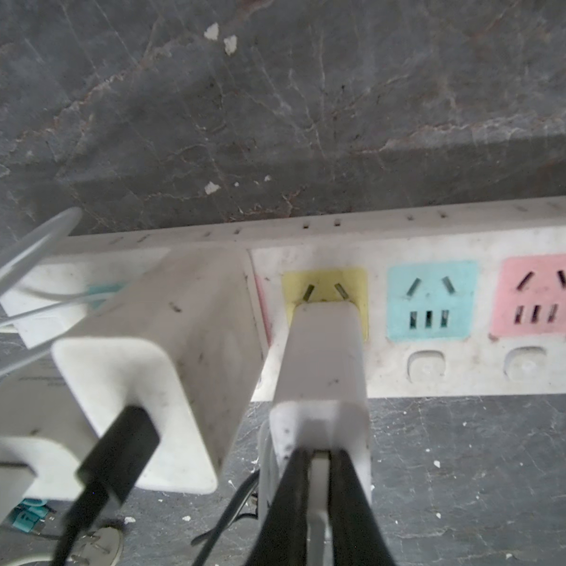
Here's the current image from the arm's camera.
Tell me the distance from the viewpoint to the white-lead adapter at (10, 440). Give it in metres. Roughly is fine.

0.08 m

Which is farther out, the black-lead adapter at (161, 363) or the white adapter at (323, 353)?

The white adapter

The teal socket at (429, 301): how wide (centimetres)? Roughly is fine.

3 cm

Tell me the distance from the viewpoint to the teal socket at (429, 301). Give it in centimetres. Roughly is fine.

13 cm

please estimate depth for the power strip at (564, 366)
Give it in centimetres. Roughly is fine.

14 cm

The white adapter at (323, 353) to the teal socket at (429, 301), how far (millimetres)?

52 mm

